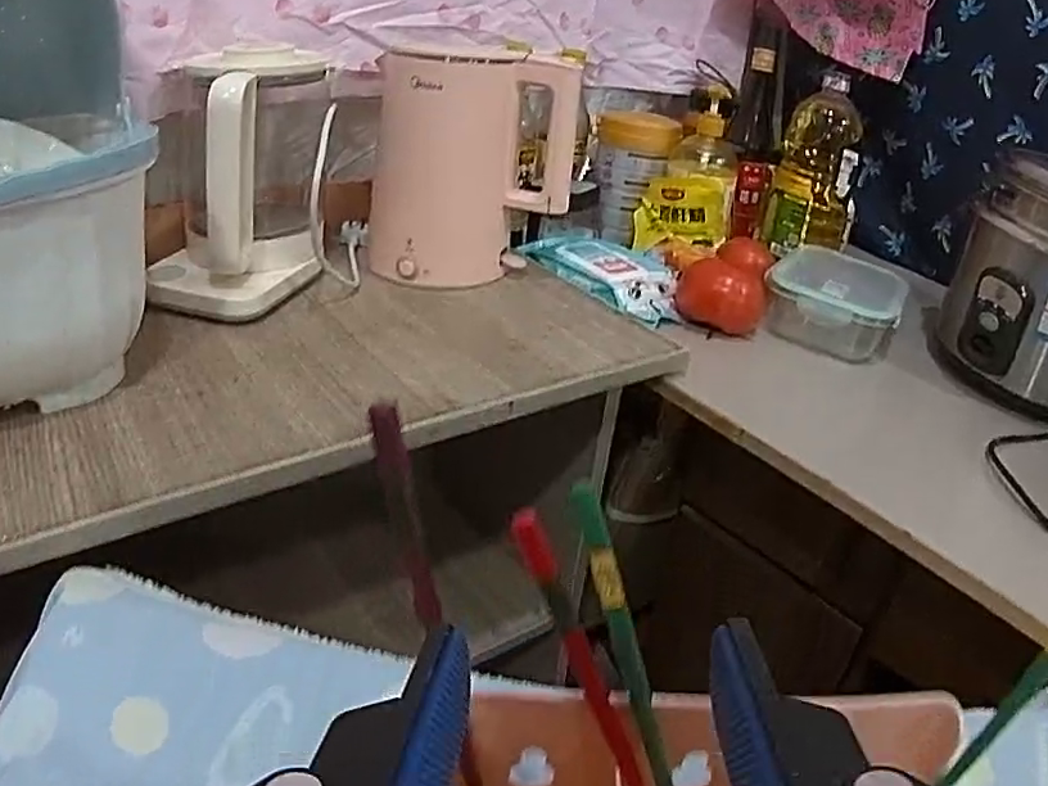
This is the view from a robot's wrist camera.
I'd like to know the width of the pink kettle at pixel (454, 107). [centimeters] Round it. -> about 19 cm
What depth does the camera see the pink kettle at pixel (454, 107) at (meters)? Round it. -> about 0.67 m
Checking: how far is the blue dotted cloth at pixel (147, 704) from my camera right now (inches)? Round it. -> about 14 in
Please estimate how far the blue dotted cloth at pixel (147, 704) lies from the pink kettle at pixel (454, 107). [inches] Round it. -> about 22 in
